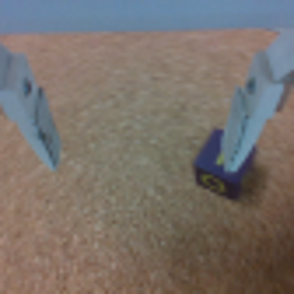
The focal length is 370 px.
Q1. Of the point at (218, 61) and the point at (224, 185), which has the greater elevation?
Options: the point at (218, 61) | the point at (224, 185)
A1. the point at (224, 185)

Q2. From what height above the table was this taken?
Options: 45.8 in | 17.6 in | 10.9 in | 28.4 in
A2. 10.9 in

